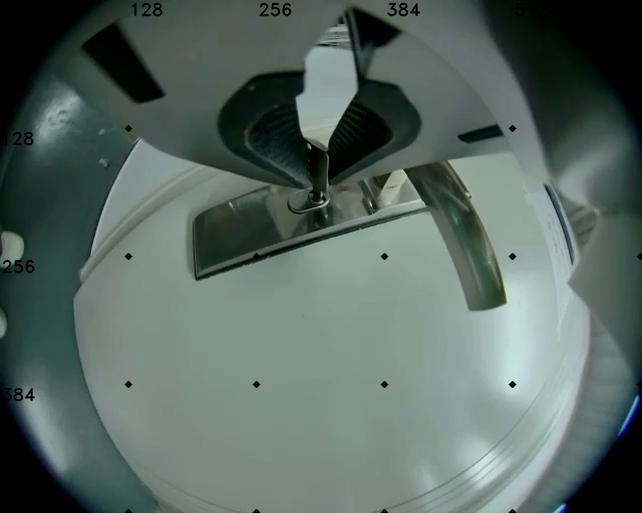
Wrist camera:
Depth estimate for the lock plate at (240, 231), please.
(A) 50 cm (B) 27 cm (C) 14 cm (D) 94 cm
(C) 14 cm
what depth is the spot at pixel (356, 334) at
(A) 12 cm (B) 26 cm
(A) 12 cm
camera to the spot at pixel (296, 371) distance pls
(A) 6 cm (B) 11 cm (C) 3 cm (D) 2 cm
(B) 11 cm
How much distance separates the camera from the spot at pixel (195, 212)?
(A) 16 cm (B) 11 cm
(A) 16 cm
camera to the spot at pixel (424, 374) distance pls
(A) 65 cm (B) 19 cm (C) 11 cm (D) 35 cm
(C) 11 cm
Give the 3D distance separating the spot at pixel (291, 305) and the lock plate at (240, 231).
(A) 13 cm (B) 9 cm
(B) 9 cm
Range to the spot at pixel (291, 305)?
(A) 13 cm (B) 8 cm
(A) 13 cm
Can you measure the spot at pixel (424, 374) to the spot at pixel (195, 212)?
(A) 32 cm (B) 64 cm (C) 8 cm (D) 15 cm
(A) 32 cm
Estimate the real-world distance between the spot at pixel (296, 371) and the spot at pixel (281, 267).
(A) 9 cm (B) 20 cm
(A) 9 cm
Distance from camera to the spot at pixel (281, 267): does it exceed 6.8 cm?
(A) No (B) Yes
(B) Yes
